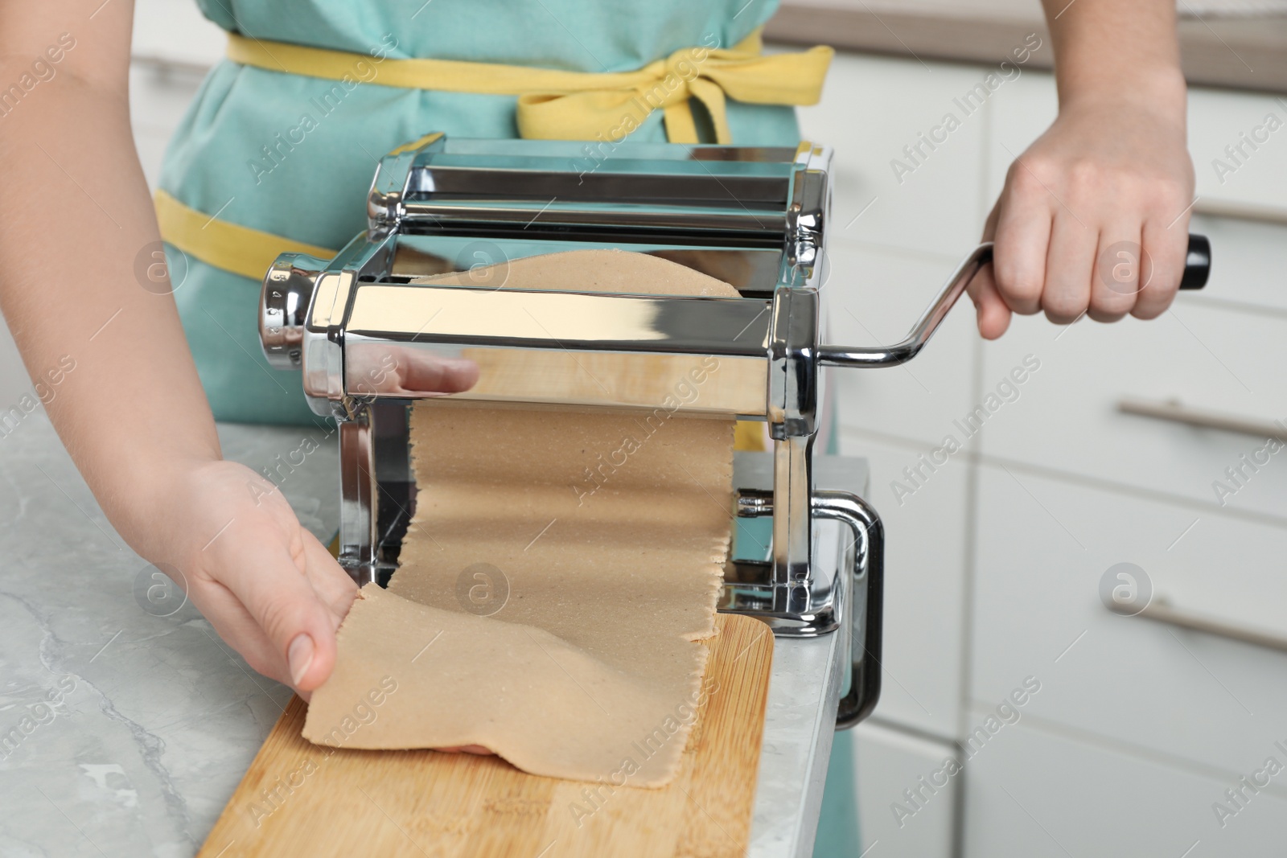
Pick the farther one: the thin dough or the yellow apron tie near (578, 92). yellow apron tie
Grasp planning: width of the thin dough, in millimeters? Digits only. 124
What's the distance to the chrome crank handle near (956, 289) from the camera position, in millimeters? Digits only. 730
